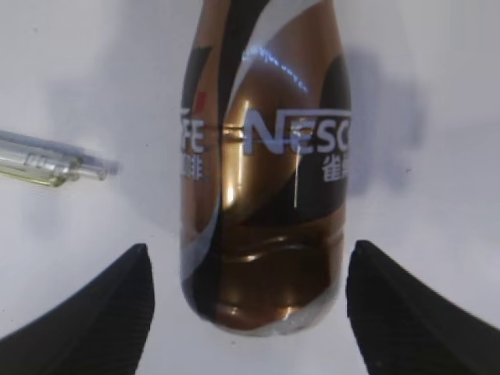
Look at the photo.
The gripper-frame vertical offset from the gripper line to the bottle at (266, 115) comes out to 4.4 cm up.
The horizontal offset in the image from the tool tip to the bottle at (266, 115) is 0.6 cm to the right.
